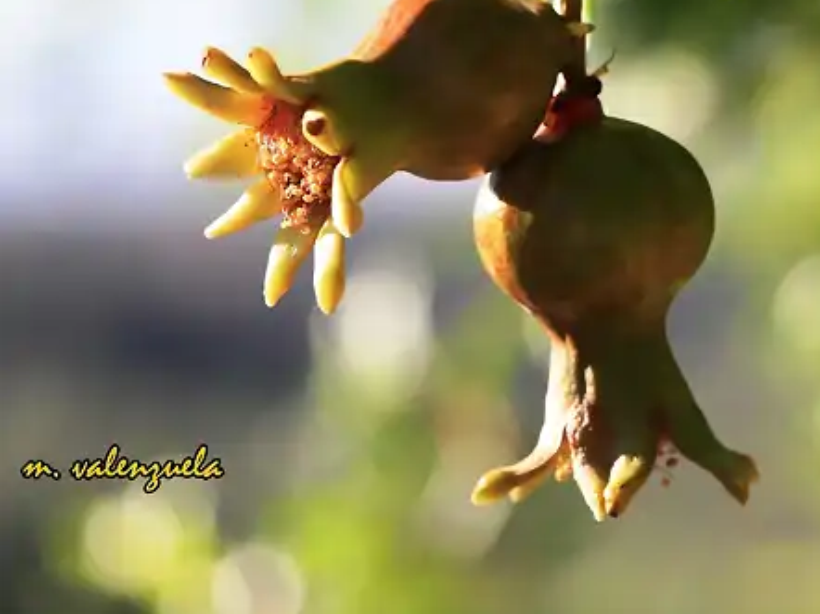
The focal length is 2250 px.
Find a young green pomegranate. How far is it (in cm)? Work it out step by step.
Position in the image: (377, 117)
Endpoints: (206, 229), (581, 25)
Size in the image = sqrt((581 - 206)^2 + (229 - 25)^2) = 427 px
Actual size ≈ 6.0 cm
Depth = focal length * actual size / size in the image = 2250 * 6.0 / 427 = 31.6 cm
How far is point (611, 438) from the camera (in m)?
0.33
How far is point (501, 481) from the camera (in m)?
0.33
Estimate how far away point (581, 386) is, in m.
0.34
